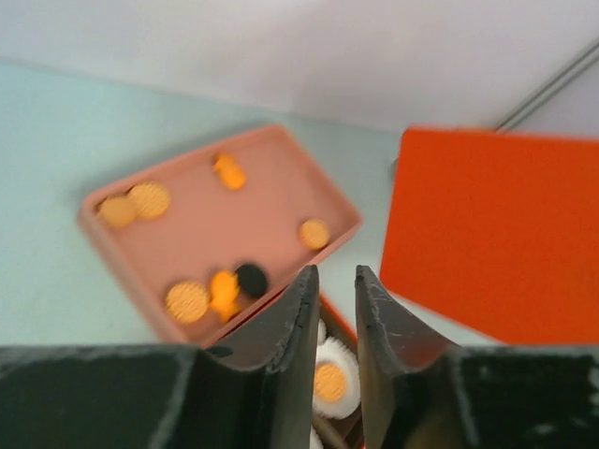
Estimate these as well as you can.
Question: From the camera's point of view, is the spot at pixel (401, 215) more than 870 mm away?
(A) No (B) Yes
Answer: A

Question: In this picture, how far from the camera is the spot at pixel (284, 19)?
(A) 570 mm (B) 259 mm
Answer: A

Question: From where the camera stands, is the spot at pixel (291, 423) or the spot at pixel (526, 115) closer?
(A) the spot at pixel (291, 423) (B) the spot at pixel (526, 115)
Answer: A

Question: The spot at pixel (547, 183) vs the spot at pixel (77, 206): is the first one farther from the camera?
(A) No (B) Yes
Answer: A

Question: I'd like the distance from the camera to the spot at pixel (351, 131).
(A) 375 mm (B) 803 mm
Answer: B

